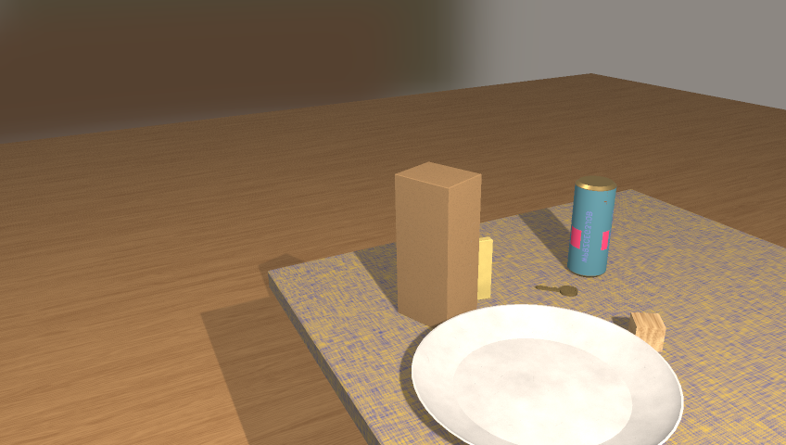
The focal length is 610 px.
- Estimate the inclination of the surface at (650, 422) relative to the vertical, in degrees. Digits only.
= 66
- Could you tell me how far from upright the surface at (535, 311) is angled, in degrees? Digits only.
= 56
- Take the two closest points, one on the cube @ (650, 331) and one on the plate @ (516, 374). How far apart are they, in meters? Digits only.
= 0.007
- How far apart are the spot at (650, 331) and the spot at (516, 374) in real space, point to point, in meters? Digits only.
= 0.162
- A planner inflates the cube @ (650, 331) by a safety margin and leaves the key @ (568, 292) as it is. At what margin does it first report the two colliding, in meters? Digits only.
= 0.099
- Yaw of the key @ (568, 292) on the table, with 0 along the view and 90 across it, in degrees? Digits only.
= 71
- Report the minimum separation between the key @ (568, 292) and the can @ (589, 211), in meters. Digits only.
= 0.036
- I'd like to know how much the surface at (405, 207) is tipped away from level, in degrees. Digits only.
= 90
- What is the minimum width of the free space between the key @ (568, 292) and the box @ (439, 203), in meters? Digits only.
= 0.107
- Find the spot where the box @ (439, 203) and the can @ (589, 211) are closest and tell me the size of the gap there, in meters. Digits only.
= 0.177
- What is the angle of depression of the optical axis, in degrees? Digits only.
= 23
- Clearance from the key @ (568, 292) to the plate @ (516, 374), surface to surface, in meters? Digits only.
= 0.079
